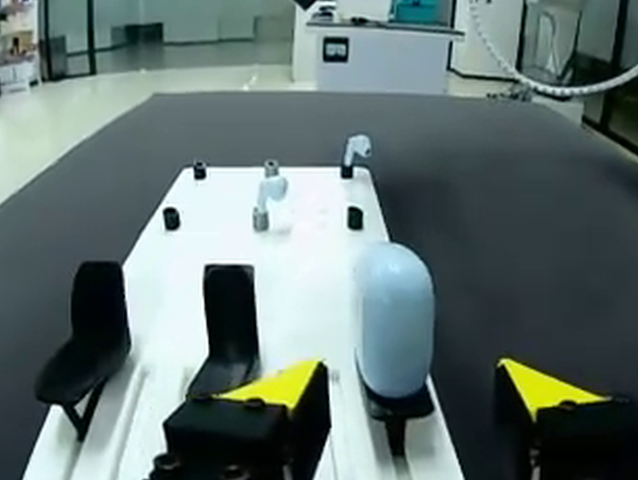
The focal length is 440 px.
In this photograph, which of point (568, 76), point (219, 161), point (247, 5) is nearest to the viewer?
point (219, 161)

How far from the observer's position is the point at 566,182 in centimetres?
35.7

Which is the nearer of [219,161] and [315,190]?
[315,190]

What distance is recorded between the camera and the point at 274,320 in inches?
8.03

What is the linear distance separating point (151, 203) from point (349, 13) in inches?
102.97

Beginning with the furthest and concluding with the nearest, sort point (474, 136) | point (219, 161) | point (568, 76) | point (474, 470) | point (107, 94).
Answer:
point (107, 94) → point (568, 76) → point (474, 136) → point (219, 161) → point (474, 470)

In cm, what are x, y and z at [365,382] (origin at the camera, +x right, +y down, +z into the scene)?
(1.4, 4.6, 13.7)

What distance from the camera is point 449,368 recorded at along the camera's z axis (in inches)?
6.99

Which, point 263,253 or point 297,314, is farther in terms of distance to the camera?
point 263,253

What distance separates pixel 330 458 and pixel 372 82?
2.415 metres

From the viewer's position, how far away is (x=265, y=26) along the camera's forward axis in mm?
4690

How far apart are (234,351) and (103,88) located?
484.2 cm

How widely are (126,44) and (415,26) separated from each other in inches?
164.81

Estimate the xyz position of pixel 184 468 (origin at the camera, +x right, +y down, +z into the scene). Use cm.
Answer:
(-2.8, 4.4, 7.5)

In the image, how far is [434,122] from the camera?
0.531m

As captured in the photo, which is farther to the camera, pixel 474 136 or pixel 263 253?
pixel 474 136

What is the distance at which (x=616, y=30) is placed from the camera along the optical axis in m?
2.647

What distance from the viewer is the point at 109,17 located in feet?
15.493

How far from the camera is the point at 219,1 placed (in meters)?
4.599

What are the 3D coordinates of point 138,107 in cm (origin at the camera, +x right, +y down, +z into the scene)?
(-28.6, -19.1, 61.5)

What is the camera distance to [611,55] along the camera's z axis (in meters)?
2.759

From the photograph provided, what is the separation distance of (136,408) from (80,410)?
25mm

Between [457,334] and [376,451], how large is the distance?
0.257ft
